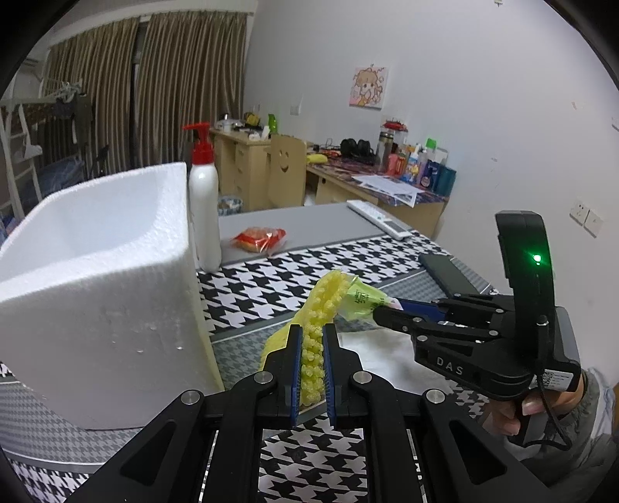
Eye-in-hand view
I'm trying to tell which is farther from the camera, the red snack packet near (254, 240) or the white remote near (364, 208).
The white remote.
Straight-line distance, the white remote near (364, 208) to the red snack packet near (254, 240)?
30.9 cm.
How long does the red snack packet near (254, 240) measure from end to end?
7.8 cm.
